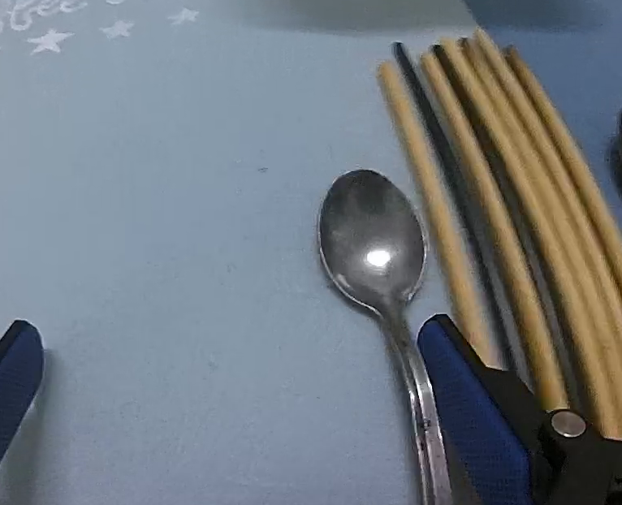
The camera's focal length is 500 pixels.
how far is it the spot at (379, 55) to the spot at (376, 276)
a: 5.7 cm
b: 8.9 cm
b
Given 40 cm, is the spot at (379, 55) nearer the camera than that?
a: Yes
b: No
a
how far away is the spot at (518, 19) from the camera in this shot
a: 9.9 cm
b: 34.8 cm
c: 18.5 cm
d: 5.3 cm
c
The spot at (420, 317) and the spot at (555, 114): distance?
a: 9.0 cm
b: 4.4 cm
a
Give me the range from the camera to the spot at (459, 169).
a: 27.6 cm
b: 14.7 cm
b
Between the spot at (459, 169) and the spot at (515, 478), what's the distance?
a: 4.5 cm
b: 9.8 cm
b
